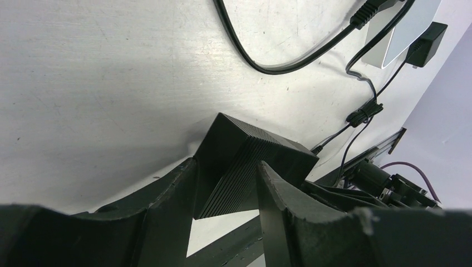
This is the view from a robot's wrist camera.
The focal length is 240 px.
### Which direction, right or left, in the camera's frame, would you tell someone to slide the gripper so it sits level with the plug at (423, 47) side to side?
right

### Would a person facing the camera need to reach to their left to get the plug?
yes

